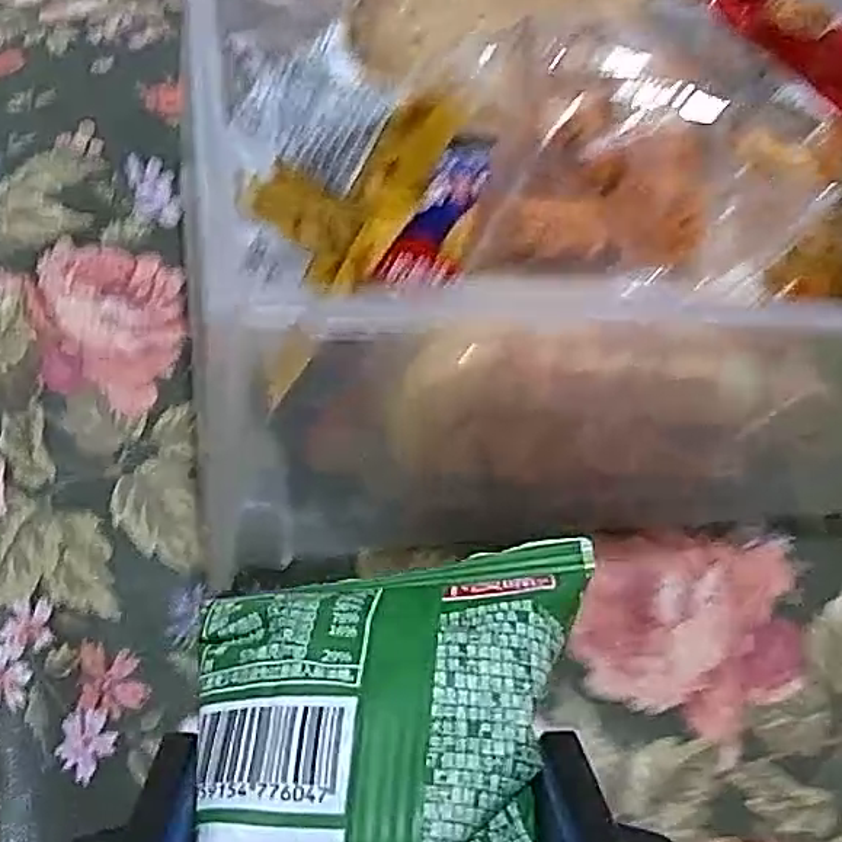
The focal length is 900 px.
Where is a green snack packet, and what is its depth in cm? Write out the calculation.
Pixel: (397, 755)
Endpoints: (195, 733), (536, 751)
Size in pixels = sqrt((536 - 195)^2 + (751 - 733)^2) = 341 px
Physical size ≈ 4.4 cm
Depth = focal length * physical size / size in pixels = 900 * 4.4 / 341 = 11.6 cm
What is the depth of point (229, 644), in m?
0.123
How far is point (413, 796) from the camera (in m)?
0.103
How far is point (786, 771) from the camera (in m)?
0.164
